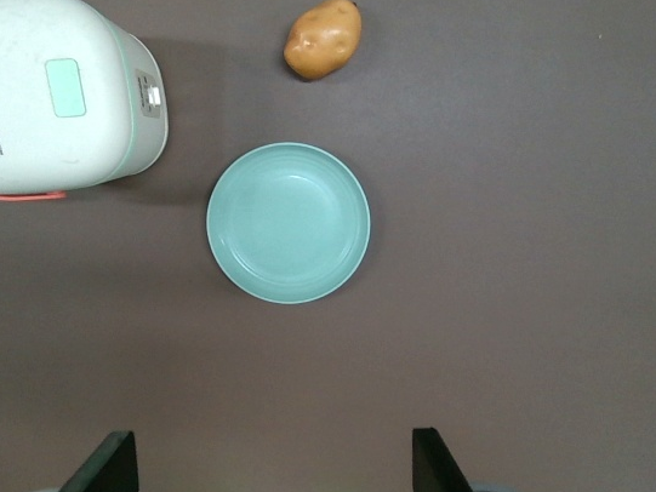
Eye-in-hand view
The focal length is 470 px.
[request] Should the camera swing left or right to bring the cooker toward the centre of the view?
[reply] left
[request] In the camera's view, shifting the gripper which way, left or right, would narrow the sideways gap to the button at x=67, y=87?
[reply] left
[request] To bring the button at x=67, y=87 within the gripper's grasp, should the gripper travel toward the camera image's right side?
[reply] no
